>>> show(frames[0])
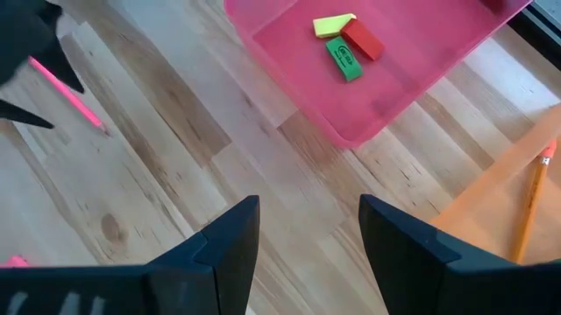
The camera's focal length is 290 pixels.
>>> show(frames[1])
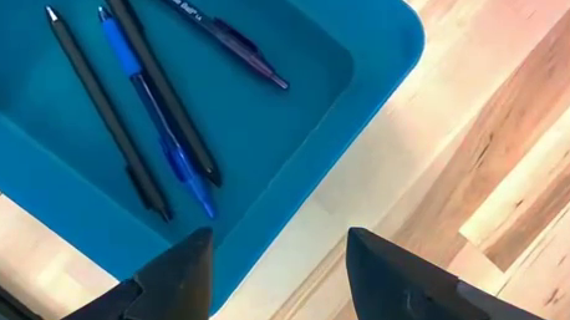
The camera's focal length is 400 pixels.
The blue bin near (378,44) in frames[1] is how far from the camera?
Approx. 9.3 inches.
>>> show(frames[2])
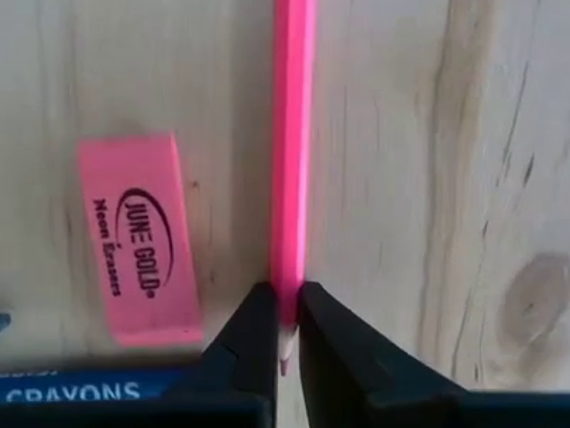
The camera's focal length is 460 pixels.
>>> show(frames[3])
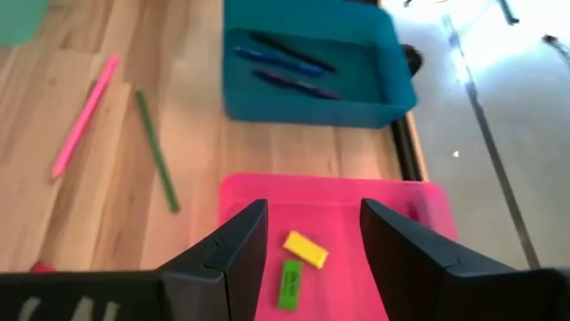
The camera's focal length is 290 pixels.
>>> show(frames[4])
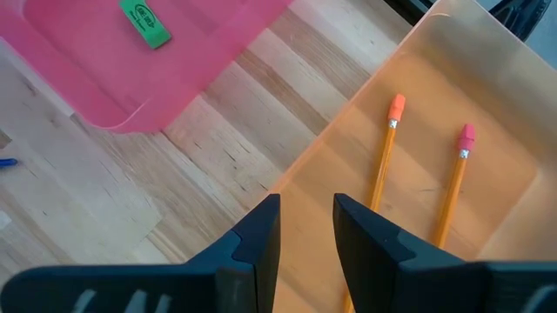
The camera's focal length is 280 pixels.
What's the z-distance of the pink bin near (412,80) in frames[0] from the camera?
Approx. 12.1 inches.
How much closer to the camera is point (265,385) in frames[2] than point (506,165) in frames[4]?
7.6 inches.
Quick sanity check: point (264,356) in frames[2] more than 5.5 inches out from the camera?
No.
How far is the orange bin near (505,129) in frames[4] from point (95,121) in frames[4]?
Approx. 13.2 inches.
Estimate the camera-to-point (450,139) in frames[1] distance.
Approx. 10.7 inches.
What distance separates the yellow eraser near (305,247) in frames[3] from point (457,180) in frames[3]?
Approx. 62.0 inches.
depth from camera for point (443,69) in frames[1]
Approx. 10.6 inches.
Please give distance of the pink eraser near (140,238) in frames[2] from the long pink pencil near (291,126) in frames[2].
Approx. 1.6 inches.
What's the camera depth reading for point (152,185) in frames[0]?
Approx. 11.7 inches.
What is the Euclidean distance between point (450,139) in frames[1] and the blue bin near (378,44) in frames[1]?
Approx. 3.2 inches.
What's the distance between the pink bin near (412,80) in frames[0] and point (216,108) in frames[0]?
Approx. 8.5 inches.
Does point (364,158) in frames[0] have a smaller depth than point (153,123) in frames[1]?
No.
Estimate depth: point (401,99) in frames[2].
Approx. 4.0 inches.
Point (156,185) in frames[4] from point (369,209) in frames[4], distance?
Approx. 7.9 inches.
